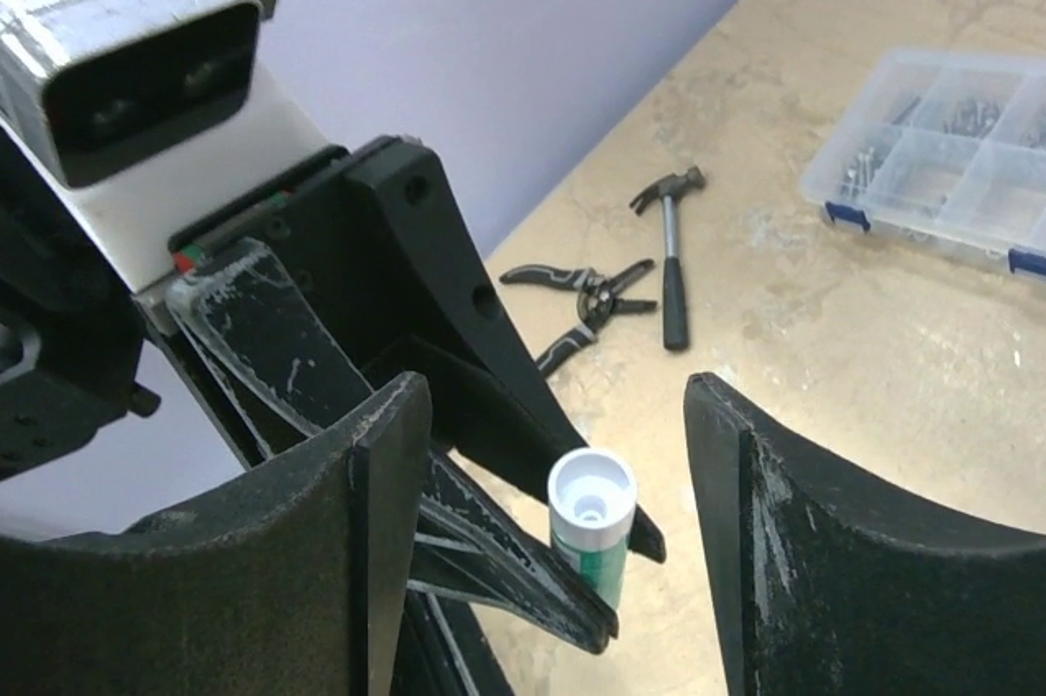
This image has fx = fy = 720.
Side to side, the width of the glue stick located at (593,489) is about 0.7 inches.
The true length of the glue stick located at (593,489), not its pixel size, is 1.3 inches.
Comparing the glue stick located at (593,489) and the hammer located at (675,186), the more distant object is the hammer.
